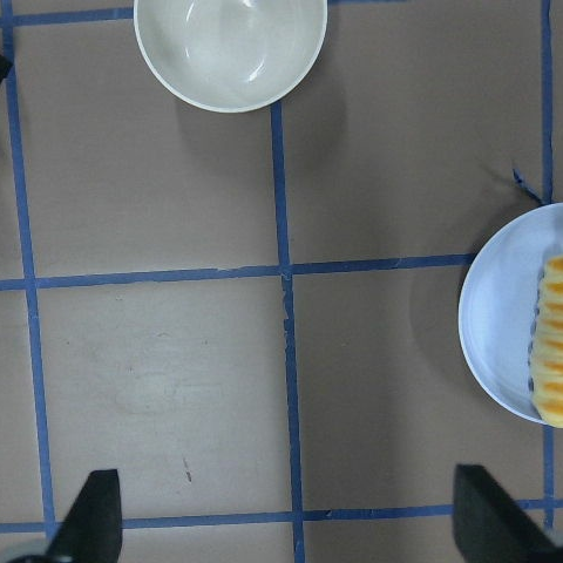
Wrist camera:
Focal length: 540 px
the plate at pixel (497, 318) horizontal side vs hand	Right
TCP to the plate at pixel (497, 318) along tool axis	34.6 cm
